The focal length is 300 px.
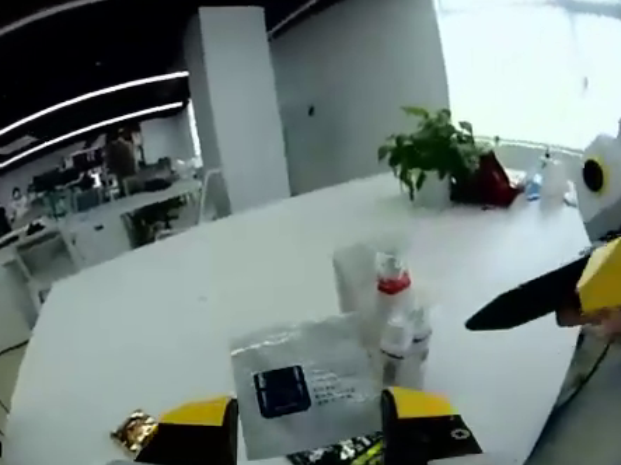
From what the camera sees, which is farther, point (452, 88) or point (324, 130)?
point (324, 130)

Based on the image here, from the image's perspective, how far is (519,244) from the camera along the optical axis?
0.621 metres

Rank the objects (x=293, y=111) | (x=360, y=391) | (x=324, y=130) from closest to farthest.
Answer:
(x=360, y=391) < (x=324, y=130) < (x=293, y=111)

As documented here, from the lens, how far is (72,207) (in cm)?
328.3

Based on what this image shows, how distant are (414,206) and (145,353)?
3.015 ft

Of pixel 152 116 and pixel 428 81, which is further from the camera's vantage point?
pixel 152 116

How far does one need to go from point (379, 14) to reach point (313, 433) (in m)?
3.215

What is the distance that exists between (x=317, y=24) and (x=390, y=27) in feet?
3.393

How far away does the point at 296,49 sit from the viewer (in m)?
3.273

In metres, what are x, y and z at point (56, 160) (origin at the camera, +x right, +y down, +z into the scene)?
(-4.145, -1.316, 3.453)

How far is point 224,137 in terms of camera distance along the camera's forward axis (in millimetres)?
2742

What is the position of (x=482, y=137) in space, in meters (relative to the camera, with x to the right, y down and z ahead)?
(1.418, -0.805, 2.064)

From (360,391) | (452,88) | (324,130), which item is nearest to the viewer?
(360,391)

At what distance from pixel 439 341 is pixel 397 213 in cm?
62.0

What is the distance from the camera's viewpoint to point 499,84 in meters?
1.777

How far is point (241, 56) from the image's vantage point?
2612mm

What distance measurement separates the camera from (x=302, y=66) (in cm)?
330.6

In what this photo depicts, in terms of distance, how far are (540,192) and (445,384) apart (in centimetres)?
107.3

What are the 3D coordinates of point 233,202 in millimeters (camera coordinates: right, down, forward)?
(-782, -314, 2947)

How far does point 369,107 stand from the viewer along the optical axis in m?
2.827

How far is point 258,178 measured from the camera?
3.056 meters

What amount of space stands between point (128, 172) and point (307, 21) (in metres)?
3.092
